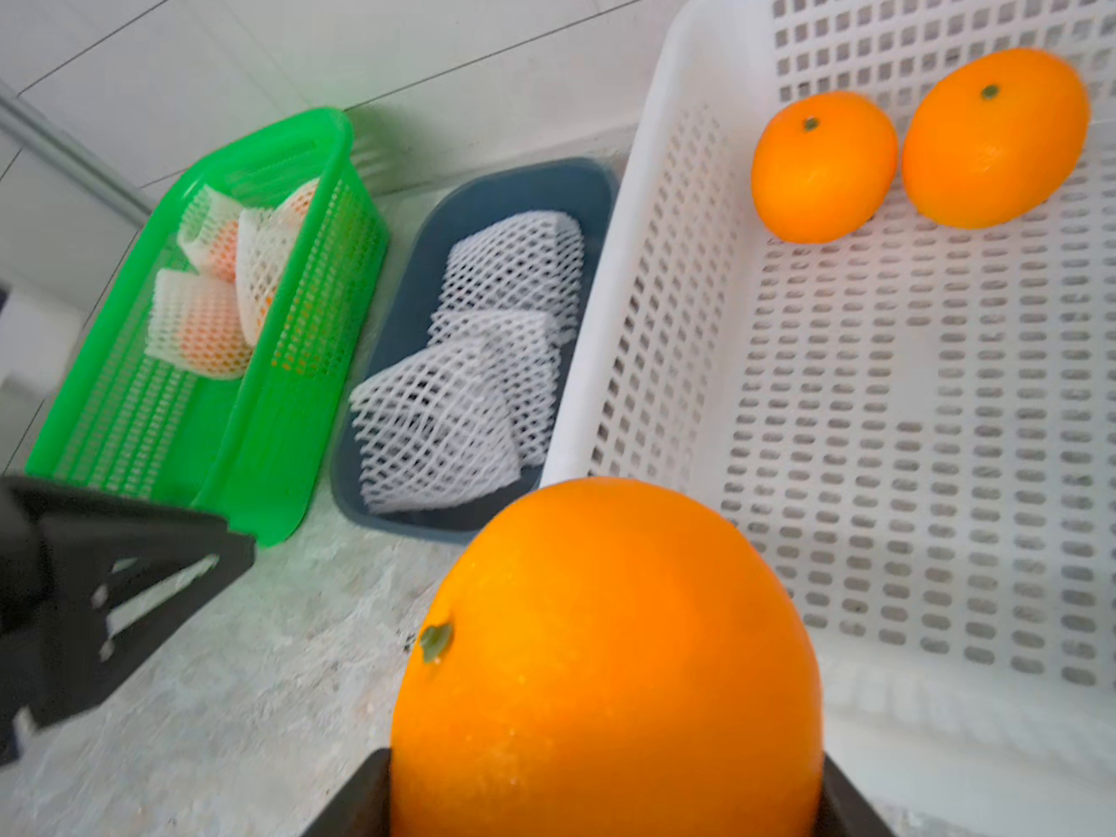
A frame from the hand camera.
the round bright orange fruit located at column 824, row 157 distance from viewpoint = 30.1 cm
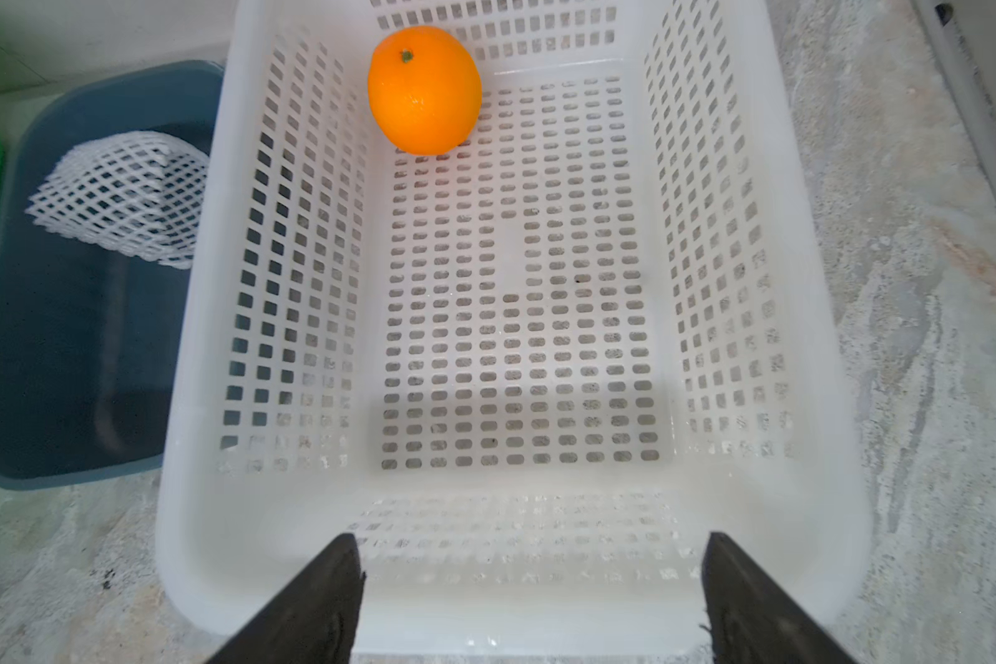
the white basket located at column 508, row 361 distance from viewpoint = 27.3 cm
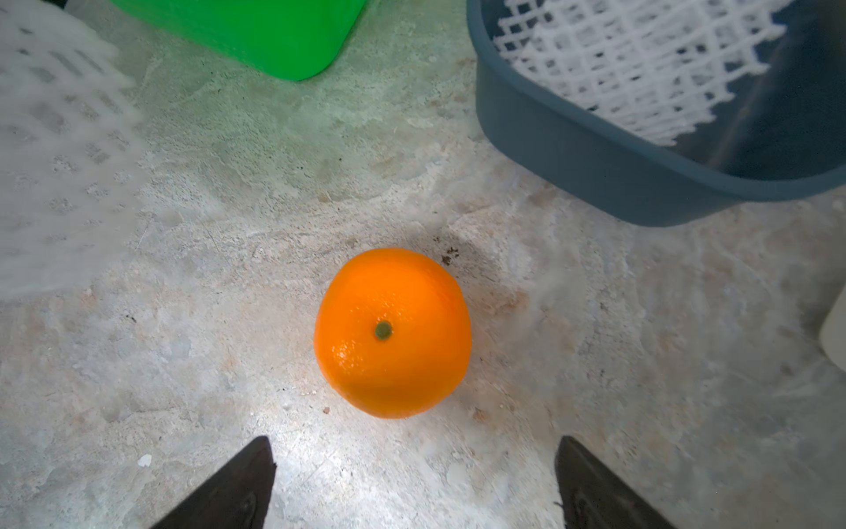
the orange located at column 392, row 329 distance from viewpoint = 12.3 cm
